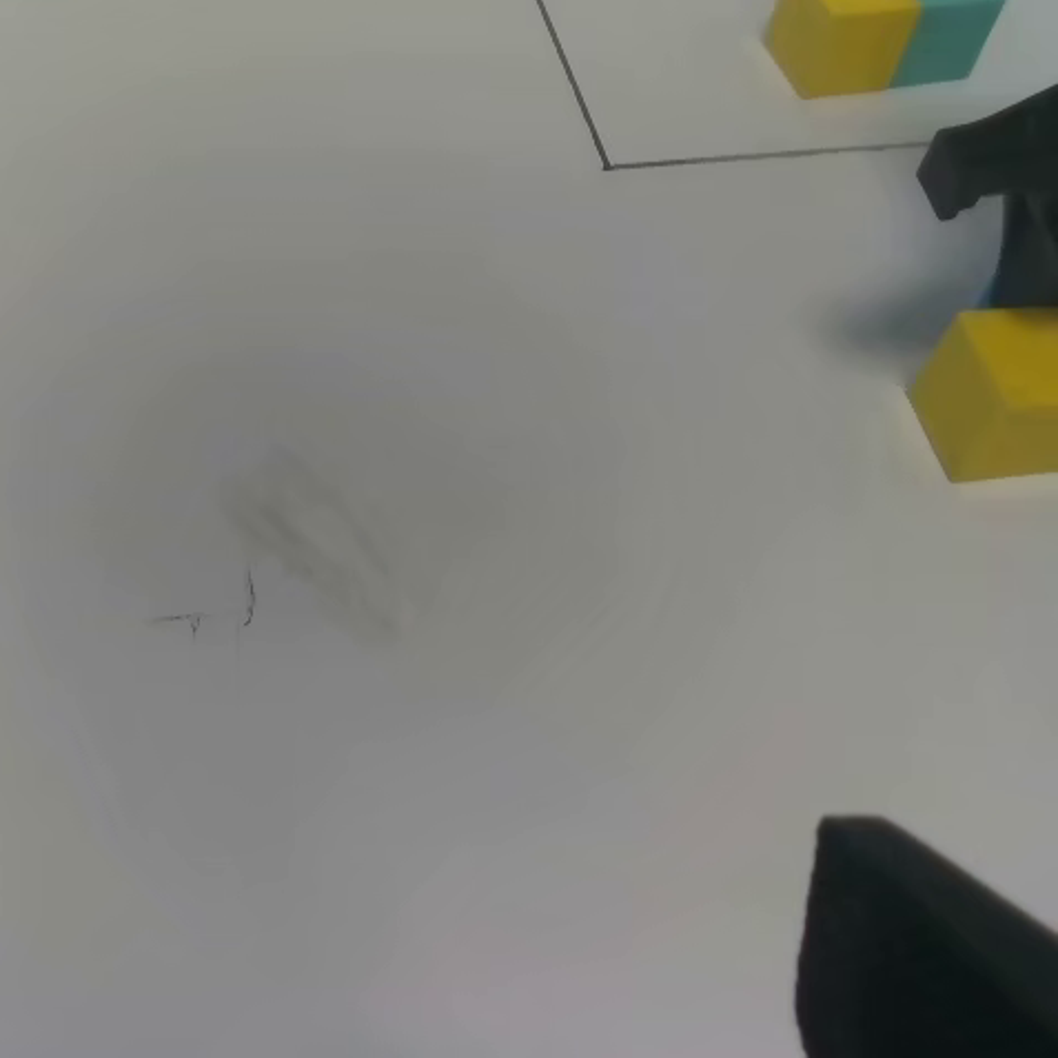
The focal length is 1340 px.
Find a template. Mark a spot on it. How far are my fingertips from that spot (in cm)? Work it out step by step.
Where the fingertips would meet: at (397, 861), depth ≈ 12.4 cm
Template: at (881, 38), depth ≈ 54.0 cm
Ahead = object depth - fingertip depth = 54.0 - 12.4 = 41.6 cm
Right of the fingertips ≈ 20.4 cm
Down from the fingertips ≈ -22.7 cm
Total distance = sqrt(ahead^2 + right^2 + down^2) = sqrt(41.6^2 + 20.4^2 + (-22.7)^2) = 51.6 cm
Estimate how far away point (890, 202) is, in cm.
51.9
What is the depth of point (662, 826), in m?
0.365
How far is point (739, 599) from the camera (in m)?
0.410
